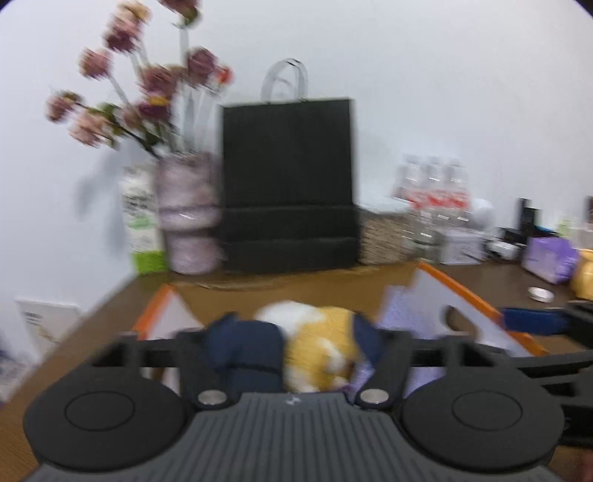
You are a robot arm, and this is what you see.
Would the surface at (71, 154) be more than 110 centimetres from the camera in this shot? (yes/no)
no
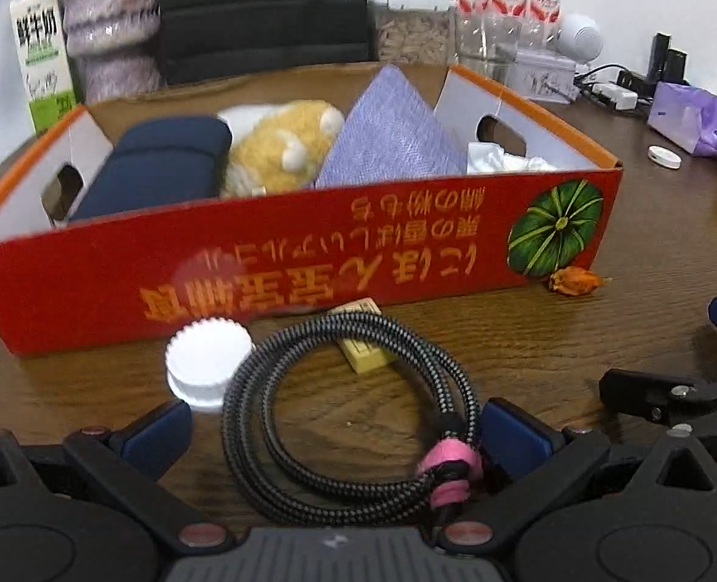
Would the surface at (99, 356) be more than 30 centimetres from the camera in this shot? (yes/no)
no
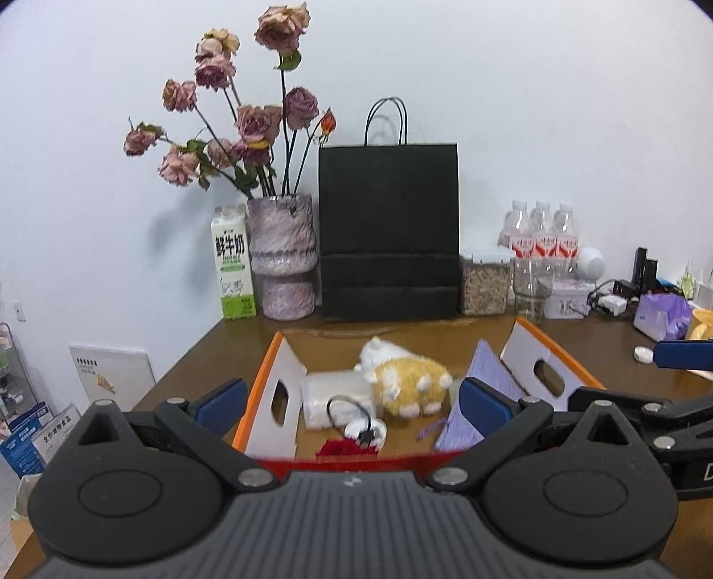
Would the surface at (385, 227) be more than 100 centimetres from the camera in this shot? (yes/no)
no
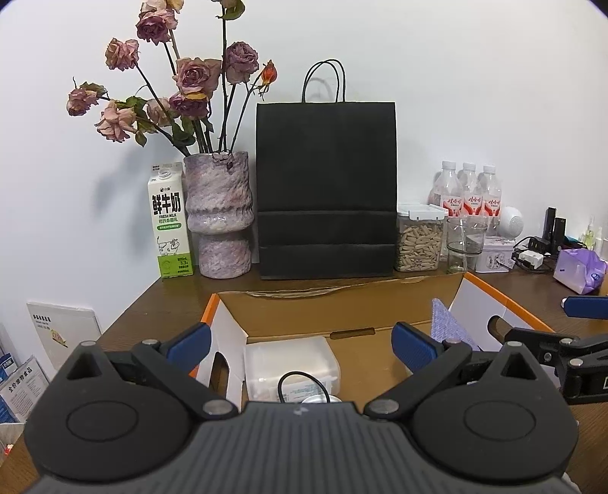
Would the surface at (357, 417) be more than 3 centimetres from the camera in this shot? (yes/no)
yes
